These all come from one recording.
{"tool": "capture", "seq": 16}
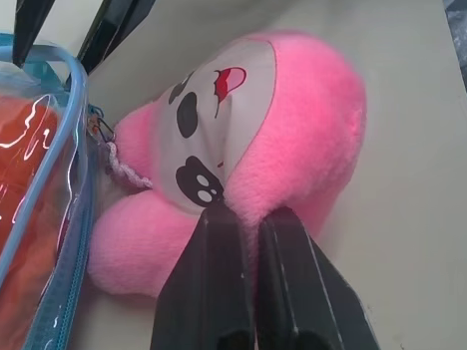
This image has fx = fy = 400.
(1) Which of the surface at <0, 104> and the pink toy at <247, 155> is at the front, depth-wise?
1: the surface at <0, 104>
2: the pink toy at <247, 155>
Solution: 2
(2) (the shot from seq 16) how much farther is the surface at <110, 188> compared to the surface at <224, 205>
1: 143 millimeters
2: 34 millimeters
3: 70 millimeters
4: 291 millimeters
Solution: 3
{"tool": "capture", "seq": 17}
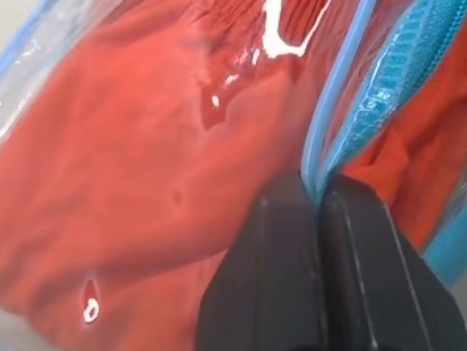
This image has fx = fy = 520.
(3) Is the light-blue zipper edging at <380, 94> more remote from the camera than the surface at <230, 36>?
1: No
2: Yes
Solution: 1
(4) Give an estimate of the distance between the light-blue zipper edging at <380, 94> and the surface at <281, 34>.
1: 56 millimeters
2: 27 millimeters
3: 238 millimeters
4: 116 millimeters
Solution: 1
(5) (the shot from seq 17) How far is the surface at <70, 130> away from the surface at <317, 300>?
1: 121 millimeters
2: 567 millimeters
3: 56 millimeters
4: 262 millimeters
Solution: 1
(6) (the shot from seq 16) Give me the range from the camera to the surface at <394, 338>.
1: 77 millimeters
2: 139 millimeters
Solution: 2
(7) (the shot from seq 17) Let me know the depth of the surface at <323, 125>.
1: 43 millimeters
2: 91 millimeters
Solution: 2
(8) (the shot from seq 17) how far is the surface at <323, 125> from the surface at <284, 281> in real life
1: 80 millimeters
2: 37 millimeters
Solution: 2
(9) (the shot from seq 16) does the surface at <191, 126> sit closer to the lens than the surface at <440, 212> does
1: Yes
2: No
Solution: 1
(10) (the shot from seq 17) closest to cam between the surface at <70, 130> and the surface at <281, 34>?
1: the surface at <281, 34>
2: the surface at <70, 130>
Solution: 1
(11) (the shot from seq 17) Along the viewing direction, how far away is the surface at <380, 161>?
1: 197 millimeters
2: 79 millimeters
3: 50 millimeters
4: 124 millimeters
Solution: 4
